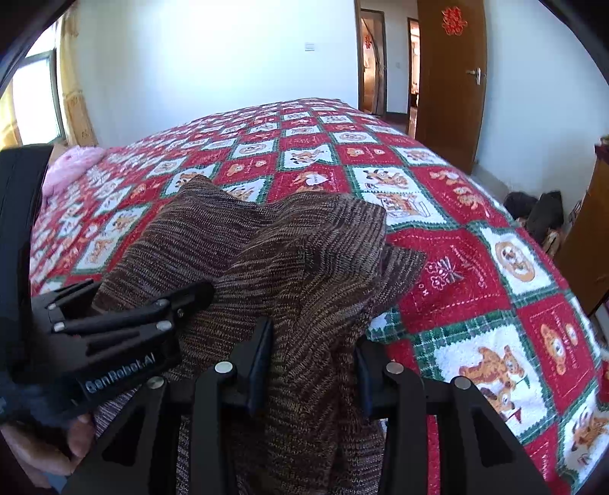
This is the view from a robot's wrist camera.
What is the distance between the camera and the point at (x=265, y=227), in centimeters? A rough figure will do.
Roughly 18 cm.
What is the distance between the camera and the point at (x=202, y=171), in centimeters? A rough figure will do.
Roughly 35 cm.
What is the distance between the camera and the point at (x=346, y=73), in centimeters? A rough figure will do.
Roughly 161 cm.
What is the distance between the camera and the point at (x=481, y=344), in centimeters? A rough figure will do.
Roughly 11 cm.
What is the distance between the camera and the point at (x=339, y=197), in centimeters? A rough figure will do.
Roughly 16 cm.
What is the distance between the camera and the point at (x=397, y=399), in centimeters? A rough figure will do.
Roughly 6 cm.
